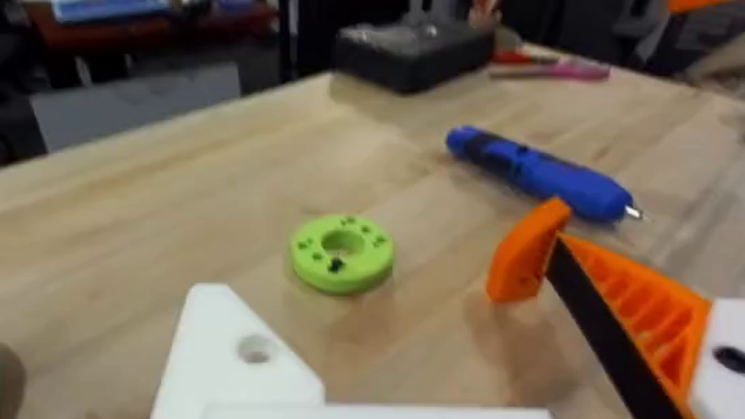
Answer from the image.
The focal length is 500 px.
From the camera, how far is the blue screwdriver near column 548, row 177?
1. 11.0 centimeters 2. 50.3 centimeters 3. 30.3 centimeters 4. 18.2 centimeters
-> 2
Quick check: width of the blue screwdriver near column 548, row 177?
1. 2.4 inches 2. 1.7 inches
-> 2
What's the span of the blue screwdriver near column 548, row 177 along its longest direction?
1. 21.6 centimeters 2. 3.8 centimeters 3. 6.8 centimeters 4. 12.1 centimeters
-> 1
